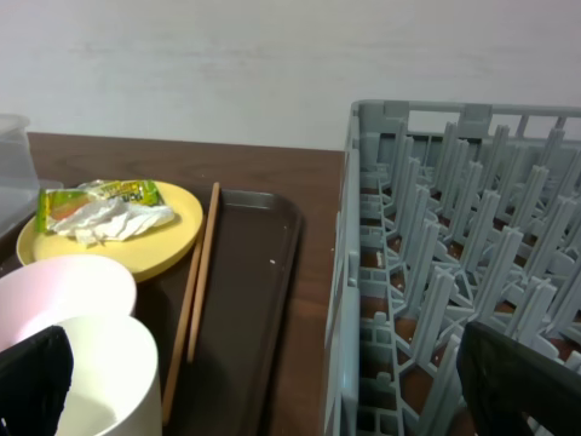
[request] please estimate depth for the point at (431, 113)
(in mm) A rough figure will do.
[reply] Approximately 500 millimeters.
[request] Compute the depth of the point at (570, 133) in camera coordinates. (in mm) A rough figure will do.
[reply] Approximately 493 millimeters.
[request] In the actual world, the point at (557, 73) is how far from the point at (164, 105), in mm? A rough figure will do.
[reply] Approximately 544 millimeters.
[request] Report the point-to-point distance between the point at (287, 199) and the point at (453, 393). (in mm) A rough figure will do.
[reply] Approximately 282 millimeters.
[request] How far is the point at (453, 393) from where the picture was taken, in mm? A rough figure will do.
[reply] Approximately 221 millimeters.
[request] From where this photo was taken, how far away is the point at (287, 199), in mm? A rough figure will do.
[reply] Approximately 461 millimeters.
